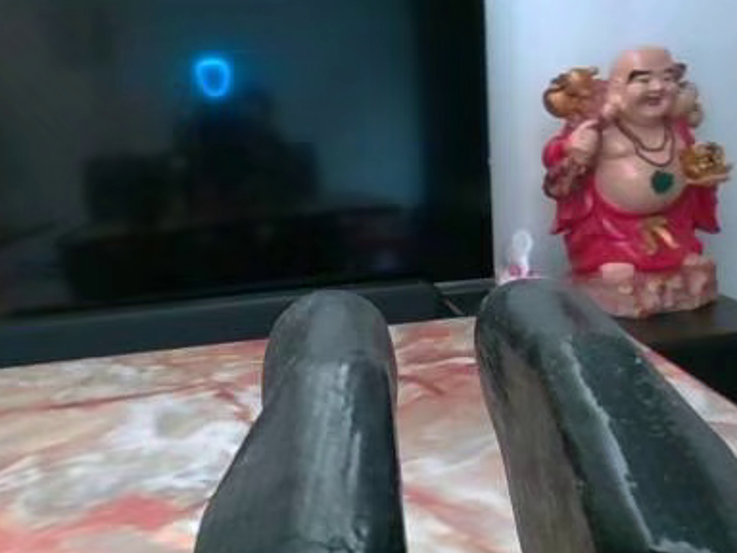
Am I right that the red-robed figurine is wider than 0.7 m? No.
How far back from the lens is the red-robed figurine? Depth: 1.28 m.
